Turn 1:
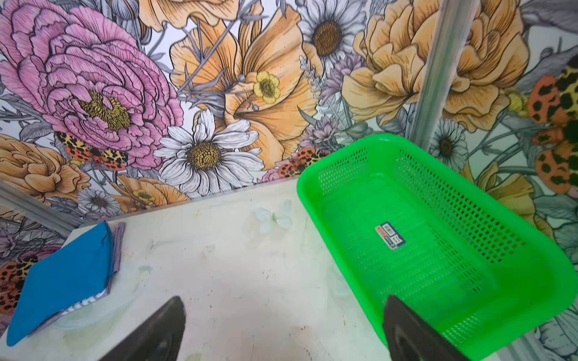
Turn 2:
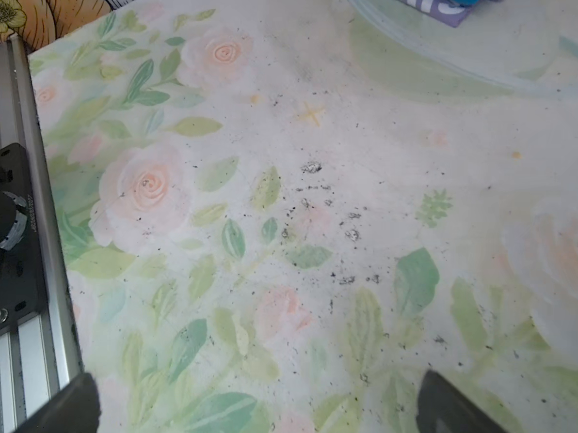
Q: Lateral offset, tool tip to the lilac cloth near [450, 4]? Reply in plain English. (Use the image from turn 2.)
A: With respect to the gripper tips, the lateral displacement of the lilac cloth near [450, 4] is 0.20 m to the right.
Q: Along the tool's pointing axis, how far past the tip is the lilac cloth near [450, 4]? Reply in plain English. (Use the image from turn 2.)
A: Along the tool axis, the lilac cloth near [450, 4] sits beyond the tool tip by 0.32 m.
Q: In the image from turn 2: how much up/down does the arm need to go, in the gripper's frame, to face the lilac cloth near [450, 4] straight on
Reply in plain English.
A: To line the gripper up with the lilac cloth near [450, 4] in its own frame, it must move 0.11 m up.
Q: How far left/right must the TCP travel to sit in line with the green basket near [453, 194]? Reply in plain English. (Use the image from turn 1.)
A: Centering the tool tip on the green basket near [453, 194] calls for a sideways translation of 0.31 m to the right.
